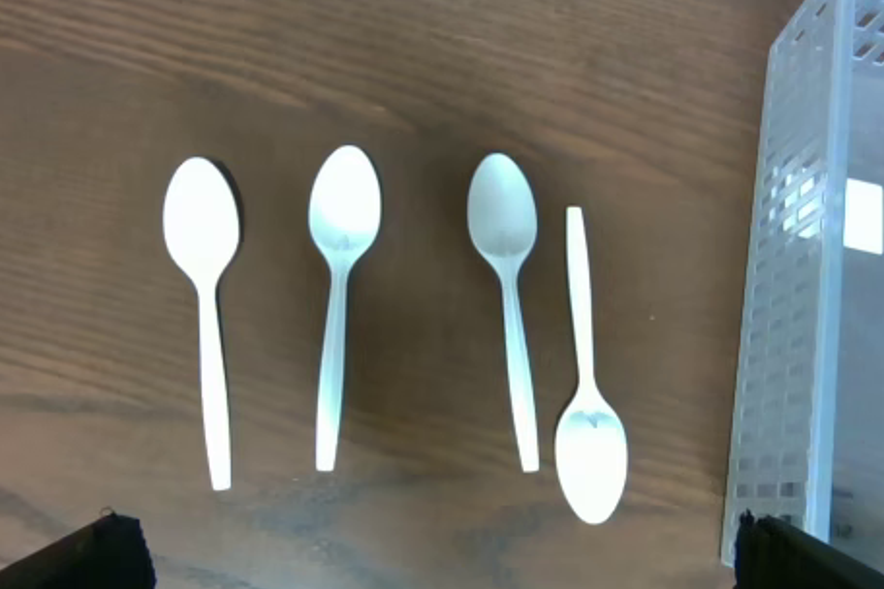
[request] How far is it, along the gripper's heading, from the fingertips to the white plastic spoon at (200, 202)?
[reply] It's 10 in.
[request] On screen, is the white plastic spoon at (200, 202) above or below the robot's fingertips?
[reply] In the camera image, the white plastic spoon at (200, 202) is above the robot's fingertips.
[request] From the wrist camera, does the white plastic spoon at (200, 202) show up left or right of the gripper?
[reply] It's left for the white plastic spoon at (200, 202).
